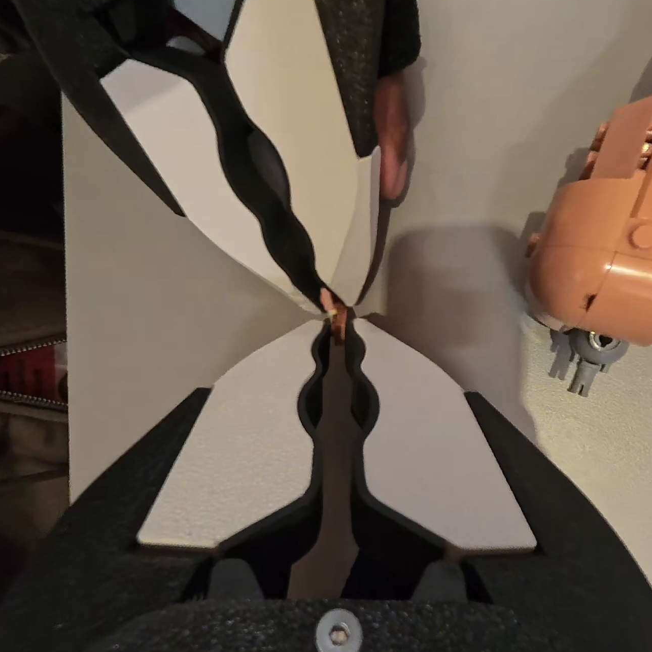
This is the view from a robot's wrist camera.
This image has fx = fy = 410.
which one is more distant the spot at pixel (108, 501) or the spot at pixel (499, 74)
spot at pixel (499, 74)
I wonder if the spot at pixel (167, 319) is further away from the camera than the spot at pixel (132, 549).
yes
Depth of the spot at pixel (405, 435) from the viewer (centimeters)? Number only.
8.3
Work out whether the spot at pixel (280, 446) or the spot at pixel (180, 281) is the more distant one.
spot at pixel (180, 281)
